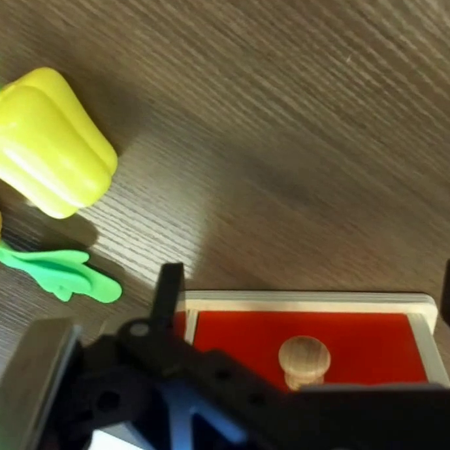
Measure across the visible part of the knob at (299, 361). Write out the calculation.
Real size ≈ 2.2 cm
Endpoints: (280, 366), (330, 354)
Apparent size = sqrt((330 - 280)^2 + (366 - 354)^2) = 51 px
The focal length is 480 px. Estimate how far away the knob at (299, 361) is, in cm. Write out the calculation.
Distance = focal length * real size / apparent size = 480 * 2.2 / 51 = 20.7 cm
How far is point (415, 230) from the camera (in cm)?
24.3
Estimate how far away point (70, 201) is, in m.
0.211
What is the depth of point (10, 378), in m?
0.095
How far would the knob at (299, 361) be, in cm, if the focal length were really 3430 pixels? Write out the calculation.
Distance = focal length * real size / apparent size = 3430 * 2.2 / 51 = 148.0 cm
